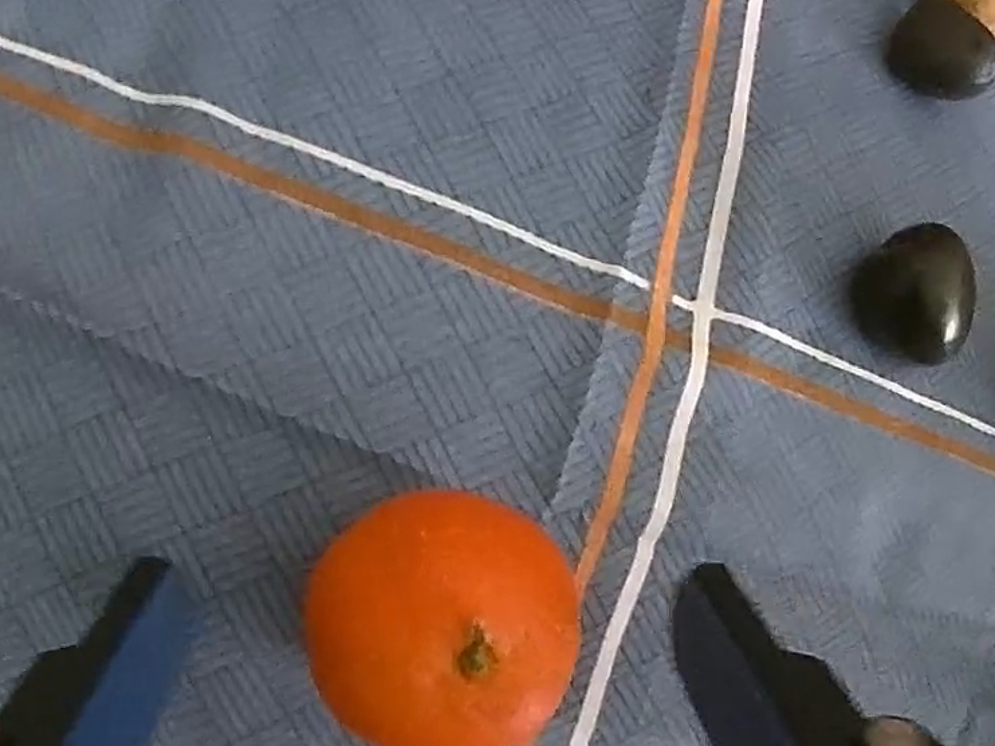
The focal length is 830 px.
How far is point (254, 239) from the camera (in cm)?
13.1
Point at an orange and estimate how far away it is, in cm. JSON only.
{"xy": [440, 623], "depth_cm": 10.0}
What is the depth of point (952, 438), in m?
0.15
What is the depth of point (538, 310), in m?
0.14
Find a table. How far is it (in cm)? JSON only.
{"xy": [8, 238], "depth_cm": 12.3}
